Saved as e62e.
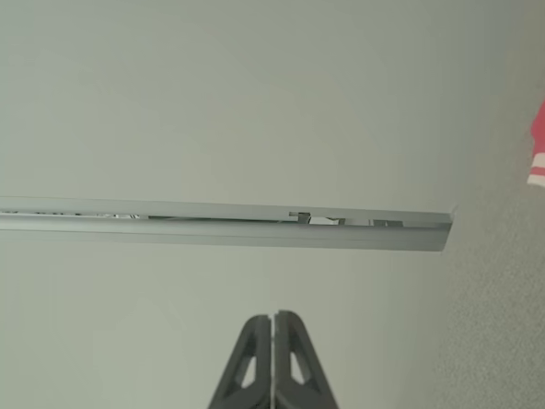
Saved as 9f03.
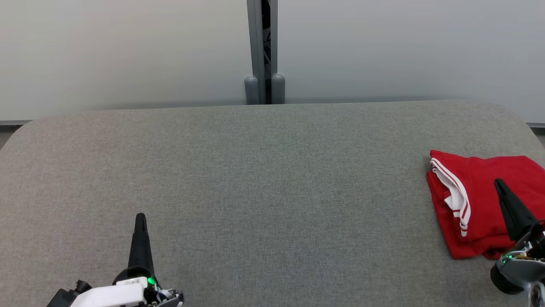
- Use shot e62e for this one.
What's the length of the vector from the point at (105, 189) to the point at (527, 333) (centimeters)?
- 63.0 cm
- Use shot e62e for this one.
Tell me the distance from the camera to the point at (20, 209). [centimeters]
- 72.7 cm
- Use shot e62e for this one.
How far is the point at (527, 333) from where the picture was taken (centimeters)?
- 25.7 cm
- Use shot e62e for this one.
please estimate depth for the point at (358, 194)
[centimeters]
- 71.2 cm
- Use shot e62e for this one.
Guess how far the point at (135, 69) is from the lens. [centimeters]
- 63.8 cm
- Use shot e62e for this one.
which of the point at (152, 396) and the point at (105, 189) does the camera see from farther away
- The point at (152, 396)
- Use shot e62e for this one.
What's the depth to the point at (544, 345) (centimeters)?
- 23.8 cm
